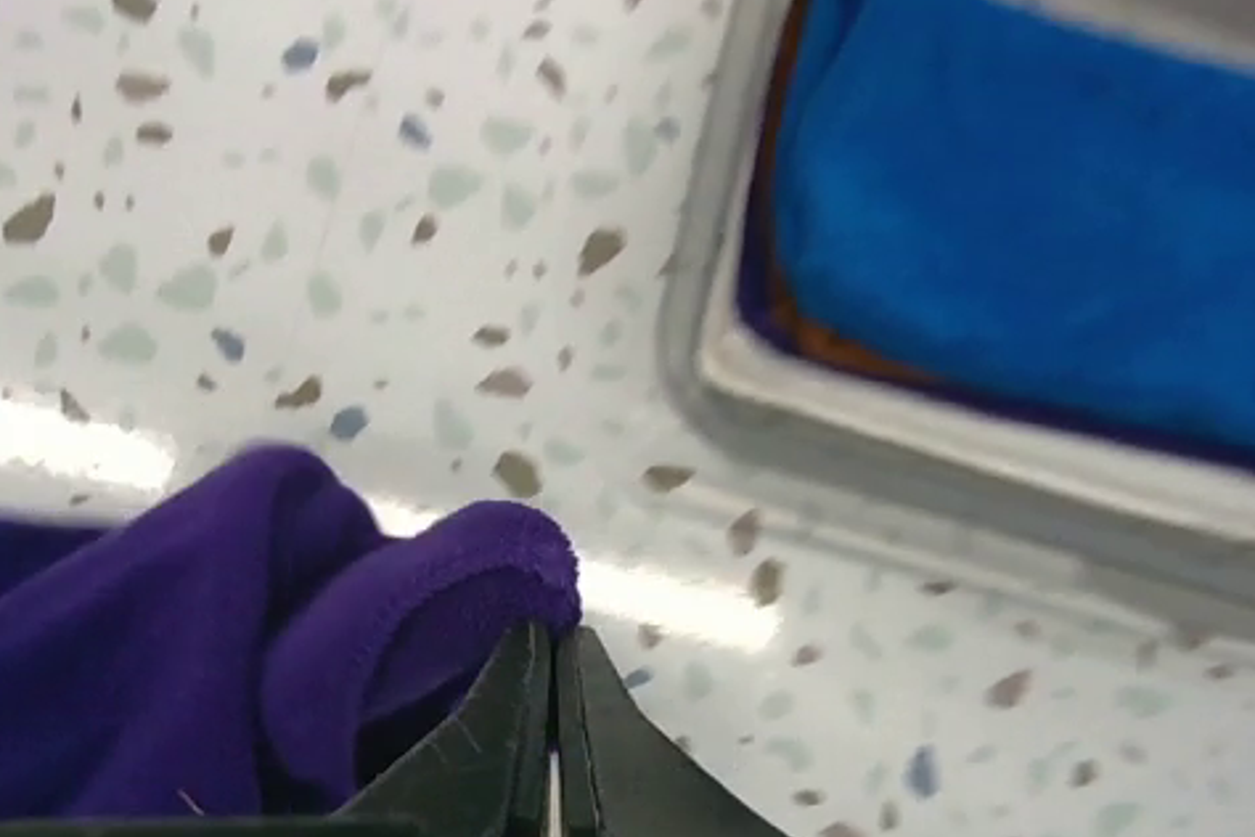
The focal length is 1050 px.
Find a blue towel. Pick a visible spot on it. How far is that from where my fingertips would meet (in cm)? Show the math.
Where the fingertips would meet: pixel (554, 650), depth: about 14.9 cm
Blue towel: pixel (1057, 215), depth: about 39.5 cm
Ahead = object depth - fingertip depth = 39.5 - 14.9 = 24.6 cm
Right of the fingertips: about 19.0 cm
Down from the fingertips: about -13.6 cm
Straight-line distance = sqrt(ahead^2 + right^2 + down^2) = sqrt(24.6^2 + 19.0^2 + (-13.6)^2) = 33.9 cm
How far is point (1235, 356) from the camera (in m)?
0.40
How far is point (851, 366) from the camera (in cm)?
40.2
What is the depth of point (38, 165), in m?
0.41
